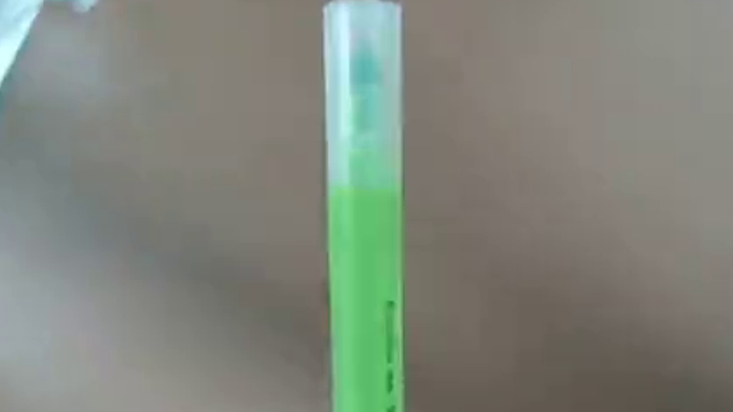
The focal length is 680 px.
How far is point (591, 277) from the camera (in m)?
0.466
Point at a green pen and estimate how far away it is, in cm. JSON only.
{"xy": [360, 26], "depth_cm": 12.6}
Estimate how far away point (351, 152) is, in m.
0.130
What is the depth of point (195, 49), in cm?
49.6
